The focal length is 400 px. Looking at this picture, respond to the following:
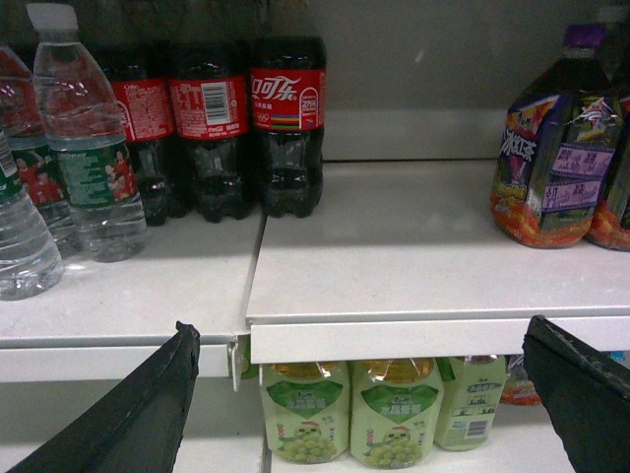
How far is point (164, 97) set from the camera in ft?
1.280

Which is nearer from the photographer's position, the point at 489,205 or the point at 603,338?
the point at 603,338

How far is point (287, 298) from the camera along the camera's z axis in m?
0.312

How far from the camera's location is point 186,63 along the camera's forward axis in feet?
1.185

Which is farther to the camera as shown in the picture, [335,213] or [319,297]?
[335,213]

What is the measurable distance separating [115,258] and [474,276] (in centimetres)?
33.4

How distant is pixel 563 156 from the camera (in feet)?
1.103

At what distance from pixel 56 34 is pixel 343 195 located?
1.032ft

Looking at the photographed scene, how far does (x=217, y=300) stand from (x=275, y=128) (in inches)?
7.00

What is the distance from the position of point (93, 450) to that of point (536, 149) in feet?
1.257

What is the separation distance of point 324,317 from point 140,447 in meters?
0.226

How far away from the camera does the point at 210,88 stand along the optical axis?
1.217ft

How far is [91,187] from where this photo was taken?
1.115ft

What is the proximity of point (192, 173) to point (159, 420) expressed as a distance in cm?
38.1

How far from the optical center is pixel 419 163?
580 mm

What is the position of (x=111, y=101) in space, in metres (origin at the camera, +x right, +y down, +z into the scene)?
(-0.181, -0.123, 0.334)

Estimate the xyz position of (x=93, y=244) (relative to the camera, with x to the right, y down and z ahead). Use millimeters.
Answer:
(-215, 1, 367)

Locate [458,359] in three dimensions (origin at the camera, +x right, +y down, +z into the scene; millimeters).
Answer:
(135, 115, 392)

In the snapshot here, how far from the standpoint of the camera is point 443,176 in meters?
0.540

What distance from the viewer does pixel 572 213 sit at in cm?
35.9

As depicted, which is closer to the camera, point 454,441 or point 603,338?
point 603,338
